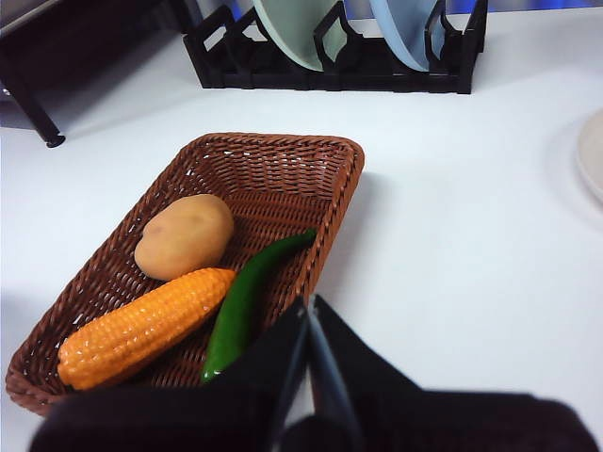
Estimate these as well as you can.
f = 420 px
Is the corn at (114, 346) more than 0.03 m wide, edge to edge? yes
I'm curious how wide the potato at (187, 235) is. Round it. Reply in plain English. That'd be about 0.08 m.
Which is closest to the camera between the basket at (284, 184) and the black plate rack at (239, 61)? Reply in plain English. The basket, it seems.
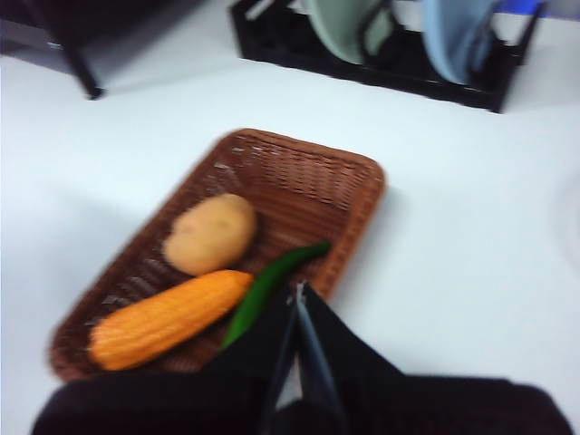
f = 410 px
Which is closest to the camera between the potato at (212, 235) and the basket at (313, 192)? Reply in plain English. The potato, it seems.
